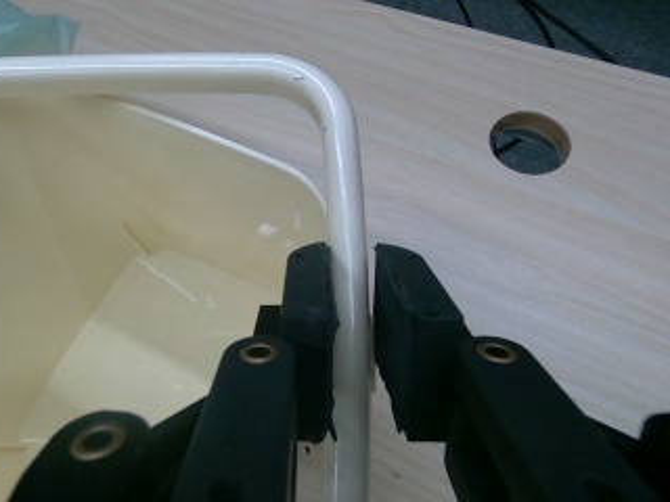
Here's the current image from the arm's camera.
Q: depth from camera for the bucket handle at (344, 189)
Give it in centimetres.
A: The bucket handle at (344, 189) sits about 10.3 cm away.
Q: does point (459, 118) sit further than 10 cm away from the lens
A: Yes.
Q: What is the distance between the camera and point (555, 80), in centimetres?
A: Roughly 31.9 cm from the viewpoint.
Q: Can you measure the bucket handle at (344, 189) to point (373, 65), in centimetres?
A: Roughly 26.3 cm.
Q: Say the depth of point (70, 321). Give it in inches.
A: About 9.8 in from the camera.
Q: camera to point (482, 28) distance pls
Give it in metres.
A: I'd estimate 1.212 m.
